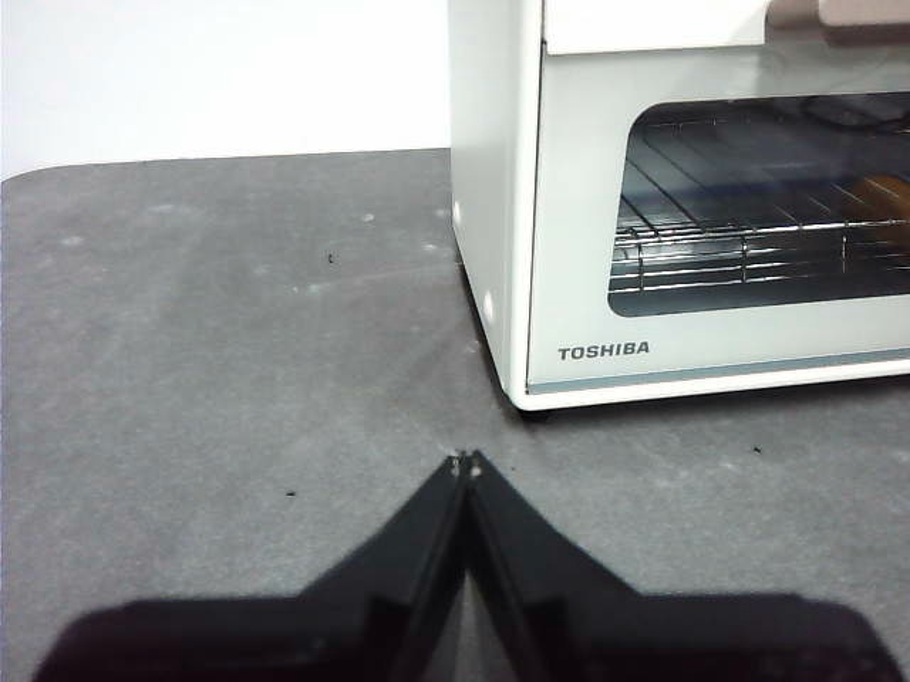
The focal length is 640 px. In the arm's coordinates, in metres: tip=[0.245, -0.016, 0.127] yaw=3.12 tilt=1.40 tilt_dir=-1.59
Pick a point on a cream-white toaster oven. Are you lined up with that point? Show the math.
Cream-white toaster oven: pixel (599, 220)
Spot straight below the gripper: below the picture
Gap right in the picture ≈ 0.050 m
Gap up in the picture ≈ 0.142 m
Picture right, in the arm's axes = (cos(yaw), sin(yaw)) = (cos(3.12), sin(3.12)) = (-1.000, 0.022)
Picture up, in the arm's axes = (-sin(yaw), cos(yaw)) = (-0.022, -1.000)
Move = gap right × picture right + gap up × picture up = 0.050 × (-1.000, 0.022) + 0.142 × (-0.022, -1.000) = (-0.053, -0.141) m
Goal = tip + move = (0.245, -0.016) + (-0.053, -0.141) = (0.192, -0.157) m
Length of the move = √((-0.053)² + (-0.141)²) = 0.151 m
Lined up (within 0.02 m)? 0.151 ≥ 0.02, so no
